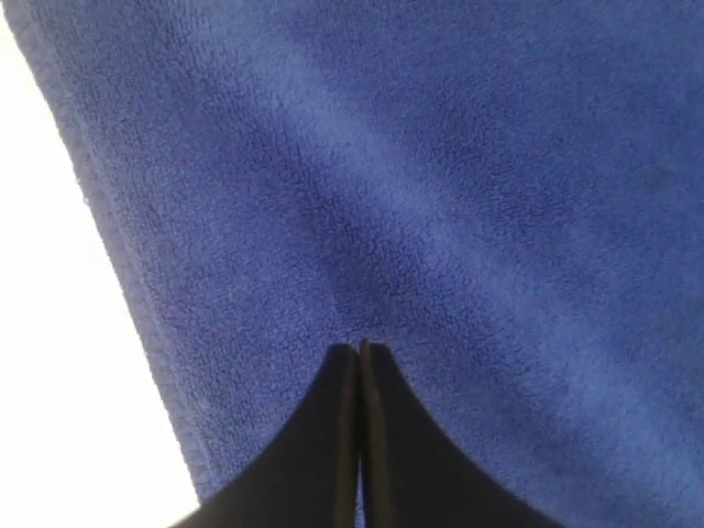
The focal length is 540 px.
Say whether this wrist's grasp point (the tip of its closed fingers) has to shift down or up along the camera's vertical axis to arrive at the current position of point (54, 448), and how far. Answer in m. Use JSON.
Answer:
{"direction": "down", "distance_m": 0.023}

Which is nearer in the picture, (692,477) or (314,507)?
(314,507)

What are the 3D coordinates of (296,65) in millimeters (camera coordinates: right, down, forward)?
(-14, -45, 139)

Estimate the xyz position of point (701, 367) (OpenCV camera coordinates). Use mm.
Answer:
(97, 35, 151)

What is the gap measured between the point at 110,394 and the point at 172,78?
0.08 meters

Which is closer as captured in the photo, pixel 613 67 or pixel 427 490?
pixel 427 490

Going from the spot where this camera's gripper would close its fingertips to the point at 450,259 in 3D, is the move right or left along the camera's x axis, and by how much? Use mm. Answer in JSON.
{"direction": "right", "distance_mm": 25}

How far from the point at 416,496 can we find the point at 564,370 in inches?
3.79

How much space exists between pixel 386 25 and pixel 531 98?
43 mm

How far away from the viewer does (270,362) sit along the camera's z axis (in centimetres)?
14.5

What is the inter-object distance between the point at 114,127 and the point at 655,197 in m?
0.14

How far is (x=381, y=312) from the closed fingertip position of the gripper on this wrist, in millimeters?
30

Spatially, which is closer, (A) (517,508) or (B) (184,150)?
(A) (517,508)

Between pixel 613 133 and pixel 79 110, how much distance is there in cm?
14.0

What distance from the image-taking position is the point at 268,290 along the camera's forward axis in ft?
0.47

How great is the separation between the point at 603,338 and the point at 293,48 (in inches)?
4.45

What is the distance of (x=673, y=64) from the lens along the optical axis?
14.7cm

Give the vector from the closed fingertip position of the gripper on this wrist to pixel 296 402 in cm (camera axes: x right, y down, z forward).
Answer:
(-1.6, 1.2, 2.6)

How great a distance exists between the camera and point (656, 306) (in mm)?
150

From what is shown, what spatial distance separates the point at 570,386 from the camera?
0.15 metres

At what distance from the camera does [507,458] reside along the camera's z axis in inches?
5.81

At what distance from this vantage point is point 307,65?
140 mm

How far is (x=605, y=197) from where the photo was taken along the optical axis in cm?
14.9

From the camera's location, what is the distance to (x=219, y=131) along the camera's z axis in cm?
14.0

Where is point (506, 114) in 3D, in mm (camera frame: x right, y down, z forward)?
(42, -33, 146)
